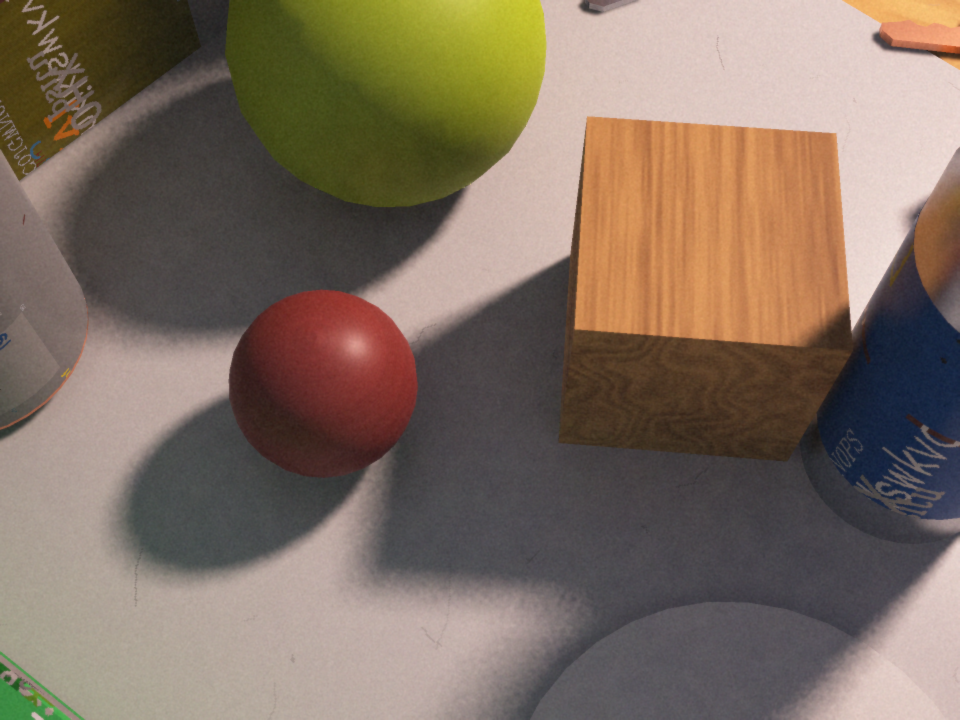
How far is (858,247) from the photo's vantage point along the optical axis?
28.2cm

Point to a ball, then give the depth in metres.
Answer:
[323, 383], 0.222 metres

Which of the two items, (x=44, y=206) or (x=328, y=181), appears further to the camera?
(x=44, y=206)

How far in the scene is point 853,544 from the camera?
245mm

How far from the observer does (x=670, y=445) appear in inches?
9.95

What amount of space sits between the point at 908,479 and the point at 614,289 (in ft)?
0.224

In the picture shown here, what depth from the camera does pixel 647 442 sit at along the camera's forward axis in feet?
0.828

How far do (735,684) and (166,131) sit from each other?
0.649 ft

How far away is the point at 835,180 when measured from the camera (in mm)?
228

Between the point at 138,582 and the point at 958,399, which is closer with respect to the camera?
the point at 958,399

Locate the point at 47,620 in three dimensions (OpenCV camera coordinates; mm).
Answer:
(-91, 55, 238)

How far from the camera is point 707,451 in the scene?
0.832 feet

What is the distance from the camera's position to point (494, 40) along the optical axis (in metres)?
0.241

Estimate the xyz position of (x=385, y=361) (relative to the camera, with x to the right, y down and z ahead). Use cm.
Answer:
(-1.9, 0.0, 22.9)

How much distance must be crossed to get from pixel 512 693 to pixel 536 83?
13.4cm

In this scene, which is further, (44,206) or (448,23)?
(44,206)

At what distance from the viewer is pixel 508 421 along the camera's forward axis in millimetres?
260

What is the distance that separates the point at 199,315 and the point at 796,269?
14.0 centimetres
